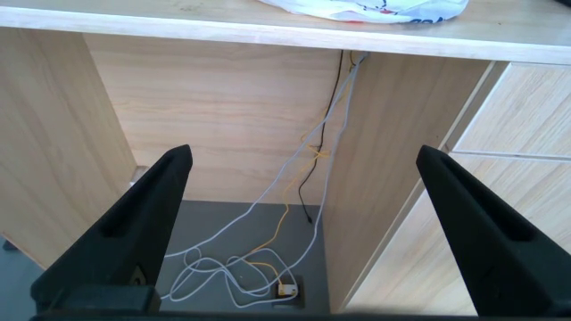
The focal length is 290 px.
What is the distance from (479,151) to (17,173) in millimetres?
825

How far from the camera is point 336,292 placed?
97.2 cm

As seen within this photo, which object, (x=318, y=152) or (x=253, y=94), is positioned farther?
(x=318, y=152)

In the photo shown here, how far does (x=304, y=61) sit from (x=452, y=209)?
0.79 meters

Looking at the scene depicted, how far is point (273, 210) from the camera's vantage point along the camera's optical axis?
1265 mm

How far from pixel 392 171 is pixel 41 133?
29.83 inches

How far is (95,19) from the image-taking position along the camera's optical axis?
26.7 cm

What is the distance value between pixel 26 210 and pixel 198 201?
0.66 meters

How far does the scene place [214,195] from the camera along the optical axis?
50.03 inches

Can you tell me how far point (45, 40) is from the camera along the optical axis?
68.6cm

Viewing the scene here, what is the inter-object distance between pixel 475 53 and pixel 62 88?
852mm

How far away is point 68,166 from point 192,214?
1.801ft

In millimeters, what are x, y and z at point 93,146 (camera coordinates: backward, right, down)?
(-858, -546, -60)

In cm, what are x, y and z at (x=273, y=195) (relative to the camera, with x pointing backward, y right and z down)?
(-125.5, -5.3, 11.7)

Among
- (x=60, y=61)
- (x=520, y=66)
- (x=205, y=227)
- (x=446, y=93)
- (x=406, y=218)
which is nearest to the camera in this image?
(x=520, y=66)

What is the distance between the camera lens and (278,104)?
0.94 meters

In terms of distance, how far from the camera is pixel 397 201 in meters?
0.55

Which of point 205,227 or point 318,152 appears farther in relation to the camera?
point 205,227

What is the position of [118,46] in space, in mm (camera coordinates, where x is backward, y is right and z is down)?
(-815, -452, -326)

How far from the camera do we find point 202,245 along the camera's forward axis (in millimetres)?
1160

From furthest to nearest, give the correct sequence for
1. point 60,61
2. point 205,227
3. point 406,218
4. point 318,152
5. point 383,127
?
point 205,227, point 318,152, point 60,61, point 383,127, point 406,218

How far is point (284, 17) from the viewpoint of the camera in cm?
27.9

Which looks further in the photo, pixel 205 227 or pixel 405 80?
pixel 205 227
